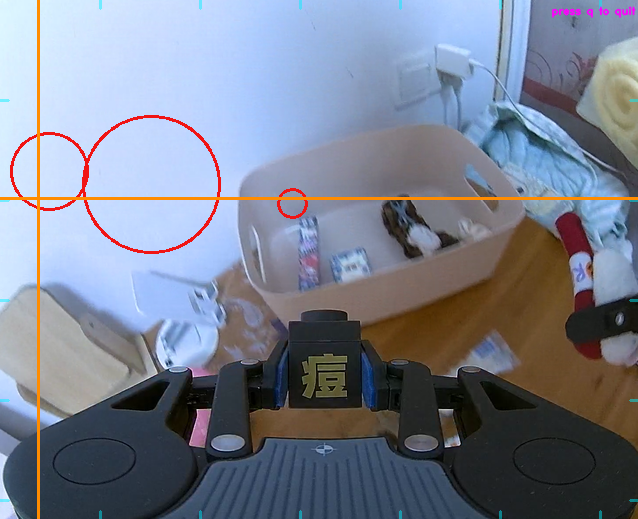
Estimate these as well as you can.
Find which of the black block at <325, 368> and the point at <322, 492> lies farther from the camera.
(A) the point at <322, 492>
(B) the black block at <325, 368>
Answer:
(B) the black block at <325, 368>
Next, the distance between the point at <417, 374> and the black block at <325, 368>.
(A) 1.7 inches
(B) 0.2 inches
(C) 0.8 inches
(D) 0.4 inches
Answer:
(A) 1.7 inches
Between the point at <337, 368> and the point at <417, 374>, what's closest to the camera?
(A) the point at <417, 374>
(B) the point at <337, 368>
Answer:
(A) the point at <417, 374>
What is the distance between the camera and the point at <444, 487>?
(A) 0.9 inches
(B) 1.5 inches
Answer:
(B) 1.5 inches
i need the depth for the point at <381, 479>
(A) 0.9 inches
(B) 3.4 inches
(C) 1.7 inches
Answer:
(C) 1.7 inches
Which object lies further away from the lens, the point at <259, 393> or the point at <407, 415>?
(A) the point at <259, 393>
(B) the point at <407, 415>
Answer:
(A) the point at <259, 393>
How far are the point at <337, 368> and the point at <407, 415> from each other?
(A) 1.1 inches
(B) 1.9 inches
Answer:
(B) 1.9 inches
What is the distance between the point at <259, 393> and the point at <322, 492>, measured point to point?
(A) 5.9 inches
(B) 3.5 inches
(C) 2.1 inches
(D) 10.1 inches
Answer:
(C) 2.1 inches
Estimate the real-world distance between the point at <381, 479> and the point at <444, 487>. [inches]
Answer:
0.6 inches.
